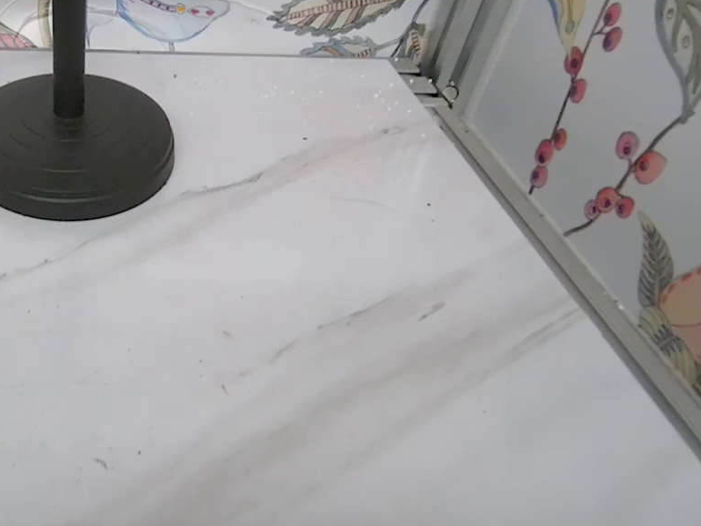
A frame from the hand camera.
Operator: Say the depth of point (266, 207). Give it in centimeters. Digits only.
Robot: 31.5
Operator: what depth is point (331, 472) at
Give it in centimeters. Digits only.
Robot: 22.2
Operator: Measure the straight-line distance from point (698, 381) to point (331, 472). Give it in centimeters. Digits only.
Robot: 23.4
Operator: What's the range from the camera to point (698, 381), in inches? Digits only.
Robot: 15.1
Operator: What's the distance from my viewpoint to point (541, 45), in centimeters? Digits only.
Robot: 47.1
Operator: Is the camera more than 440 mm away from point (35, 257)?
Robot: nope
